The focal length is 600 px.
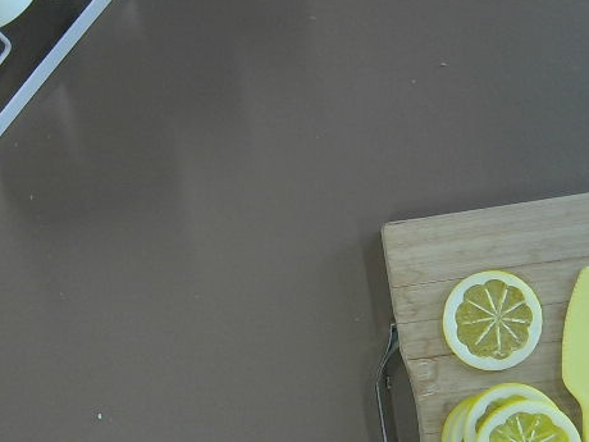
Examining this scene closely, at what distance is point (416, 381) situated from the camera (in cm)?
35.0

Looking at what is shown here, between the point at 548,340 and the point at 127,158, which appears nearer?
the point at 548,340

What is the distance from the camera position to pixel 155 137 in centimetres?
39.7

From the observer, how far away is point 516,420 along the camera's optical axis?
327mm

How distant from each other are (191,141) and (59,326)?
14.8 cm

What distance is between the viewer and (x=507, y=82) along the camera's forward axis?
384 mm

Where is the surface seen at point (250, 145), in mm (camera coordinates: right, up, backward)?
(-29, 49, -392)

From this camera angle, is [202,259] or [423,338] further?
[202,259]

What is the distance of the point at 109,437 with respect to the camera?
37.5 cm

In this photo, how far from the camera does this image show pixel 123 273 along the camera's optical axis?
387mm

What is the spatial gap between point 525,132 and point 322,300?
0.17 meters

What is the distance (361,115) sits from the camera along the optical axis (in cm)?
38.9

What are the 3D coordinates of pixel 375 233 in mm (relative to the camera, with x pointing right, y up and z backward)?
(52, -8, -379)

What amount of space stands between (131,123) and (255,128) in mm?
83

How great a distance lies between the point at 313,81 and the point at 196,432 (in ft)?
0.78

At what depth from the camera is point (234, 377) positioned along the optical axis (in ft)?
1.23

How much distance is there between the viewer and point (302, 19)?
0.40 meters

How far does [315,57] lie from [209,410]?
23.8 cm

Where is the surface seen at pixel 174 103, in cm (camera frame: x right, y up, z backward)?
(-7.9, 7.8, -39.9)

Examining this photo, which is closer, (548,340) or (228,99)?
(548,340)

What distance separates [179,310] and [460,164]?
0.662 feet
